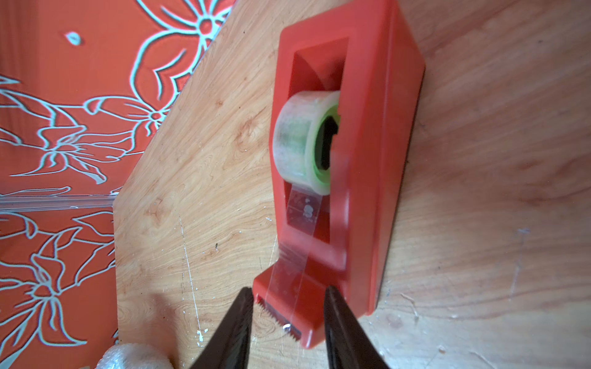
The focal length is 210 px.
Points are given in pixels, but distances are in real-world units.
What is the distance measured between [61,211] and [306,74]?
963 millimetres

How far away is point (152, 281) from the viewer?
1.474ft

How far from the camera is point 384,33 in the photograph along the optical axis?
0.250 ft

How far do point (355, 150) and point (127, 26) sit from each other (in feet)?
1.189

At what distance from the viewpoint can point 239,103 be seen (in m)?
0.248

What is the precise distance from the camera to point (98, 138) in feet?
1.520

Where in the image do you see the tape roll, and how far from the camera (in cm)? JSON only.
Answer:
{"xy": [297, 140], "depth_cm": 8.7}

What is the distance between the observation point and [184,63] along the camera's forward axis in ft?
1.128

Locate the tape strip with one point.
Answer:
(294, 258)

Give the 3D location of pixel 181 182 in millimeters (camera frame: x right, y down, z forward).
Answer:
(-186, 3, 357)

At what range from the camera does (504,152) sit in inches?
3.90

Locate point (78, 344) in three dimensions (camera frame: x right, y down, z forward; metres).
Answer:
(-0.617, 0.447, 0.603)

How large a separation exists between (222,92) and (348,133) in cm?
24.1

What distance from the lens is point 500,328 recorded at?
0.325 ft

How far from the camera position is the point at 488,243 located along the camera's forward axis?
102 mm

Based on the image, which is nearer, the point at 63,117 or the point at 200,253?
the point at 200,253

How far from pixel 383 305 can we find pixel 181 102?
396mm

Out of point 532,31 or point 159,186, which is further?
point 159,186

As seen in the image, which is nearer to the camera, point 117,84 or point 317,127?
point 317,127
